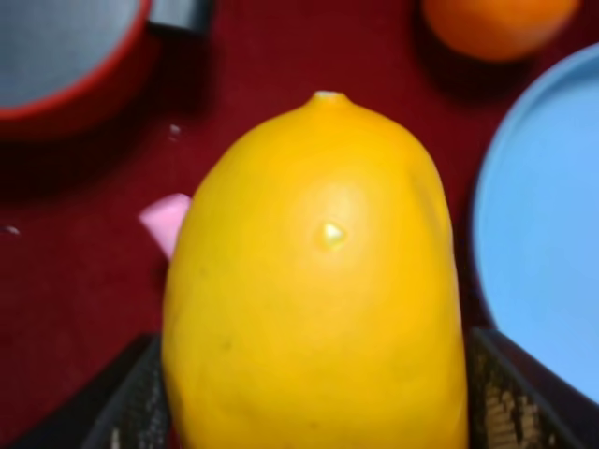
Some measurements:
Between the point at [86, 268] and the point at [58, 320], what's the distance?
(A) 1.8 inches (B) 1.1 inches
B
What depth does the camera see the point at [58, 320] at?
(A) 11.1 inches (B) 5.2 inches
A
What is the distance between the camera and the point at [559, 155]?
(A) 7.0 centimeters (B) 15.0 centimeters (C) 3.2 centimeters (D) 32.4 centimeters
D
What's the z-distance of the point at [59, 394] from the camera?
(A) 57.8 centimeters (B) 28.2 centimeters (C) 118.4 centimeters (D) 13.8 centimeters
B
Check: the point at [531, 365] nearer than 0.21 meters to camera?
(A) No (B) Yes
B
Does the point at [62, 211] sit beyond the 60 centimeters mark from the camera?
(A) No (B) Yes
A
